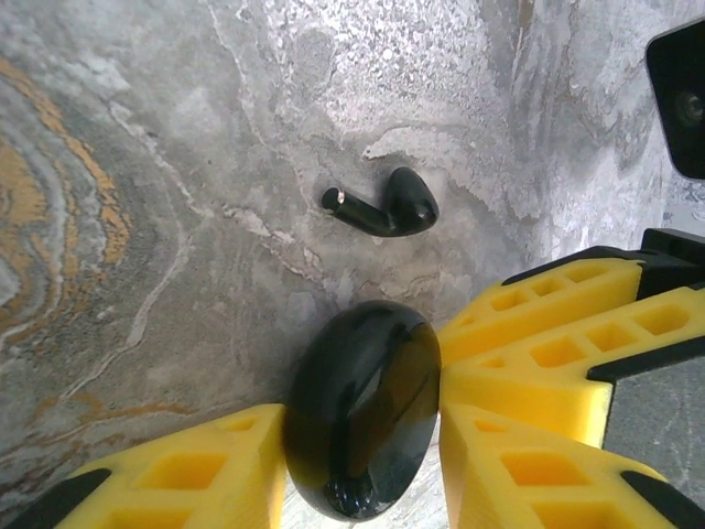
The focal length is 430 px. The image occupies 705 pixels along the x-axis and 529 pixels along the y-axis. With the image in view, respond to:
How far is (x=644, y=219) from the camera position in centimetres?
38.4

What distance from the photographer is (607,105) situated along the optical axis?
238 millimetres

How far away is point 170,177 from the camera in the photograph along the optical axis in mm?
70

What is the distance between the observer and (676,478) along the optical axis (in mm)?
87

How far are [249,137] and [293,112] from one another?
0.012 metres

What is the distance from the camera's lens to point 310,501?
3.61 inches

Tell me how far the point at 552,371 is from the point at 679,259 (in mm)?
68

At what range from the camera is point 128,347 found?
7.0 centimetres

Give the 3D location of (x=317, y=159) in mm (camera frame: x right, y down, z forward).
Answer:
(-9, -23, 92)

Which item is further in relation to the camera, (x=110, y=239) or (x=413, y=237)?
(x=413, y=237)

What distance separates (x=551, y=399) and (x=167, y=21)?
0.095m

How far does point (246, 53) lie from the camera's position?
0.248ft

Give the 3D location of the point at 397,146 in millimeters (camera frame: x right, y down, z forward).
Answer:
(10, -31, 111)

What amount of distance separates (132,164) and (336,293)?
0.175 ft

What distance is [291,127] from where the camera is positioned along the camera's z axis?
8.6cm

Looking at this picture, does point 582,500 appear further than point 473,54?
No

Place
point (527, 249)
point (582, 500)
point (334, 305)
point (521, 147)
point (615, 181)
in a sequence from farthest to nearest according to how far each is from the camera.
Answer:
point (615, 181) → point (527, 249) → point (521, 147) → point (334, 305) → point (582, 500)

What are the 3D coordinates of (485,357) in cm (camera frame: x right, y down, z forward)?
(3.1, 2.2, 10.4)

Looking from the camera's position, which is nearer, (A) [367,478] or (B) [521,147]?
(A) [367,478]

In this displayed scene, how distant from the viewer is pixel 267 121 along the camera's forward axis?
8.1 cm

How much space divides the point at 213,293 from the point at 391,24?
0.074 metres

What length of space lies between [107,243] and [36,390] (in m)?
0.023

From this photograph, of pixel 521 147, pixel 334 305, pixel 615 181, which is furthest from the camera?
pixel 615 181
